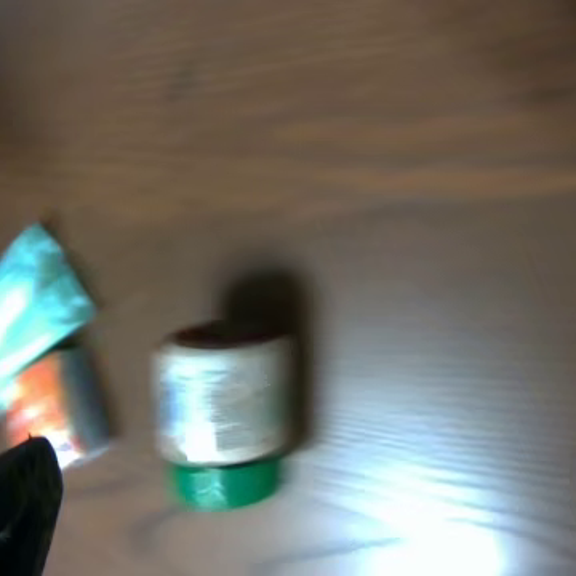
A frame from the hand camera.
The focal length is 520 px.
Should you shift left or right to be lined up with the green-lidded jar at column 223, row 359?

left

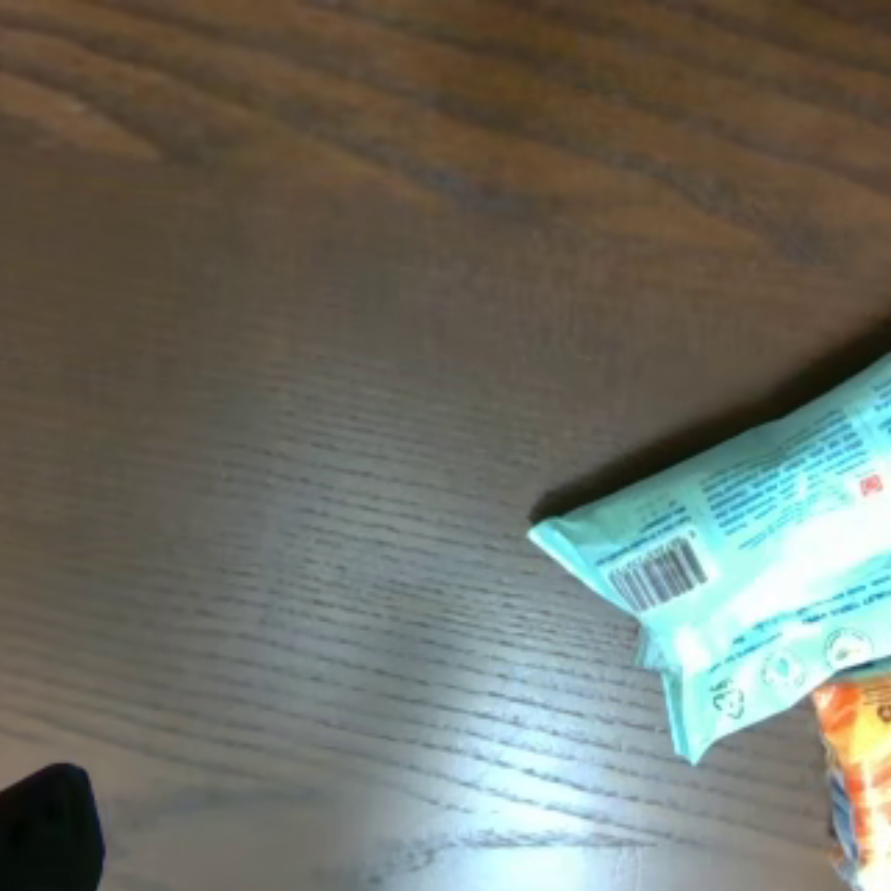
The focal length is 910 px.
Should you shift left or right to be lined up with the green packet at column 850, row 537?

right

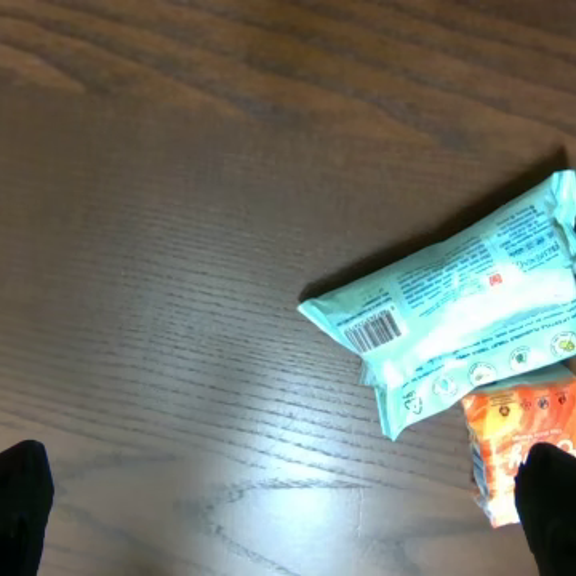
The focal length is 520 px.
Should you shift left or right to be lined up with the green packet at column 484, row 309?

right

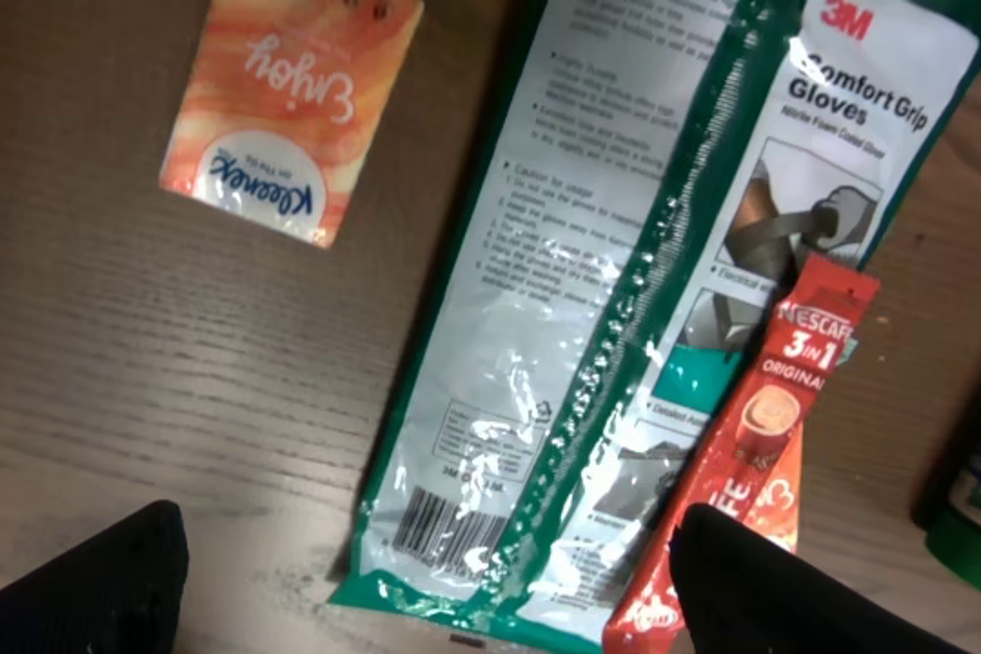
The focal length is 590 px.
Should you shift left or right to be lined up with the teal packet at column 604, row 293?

right

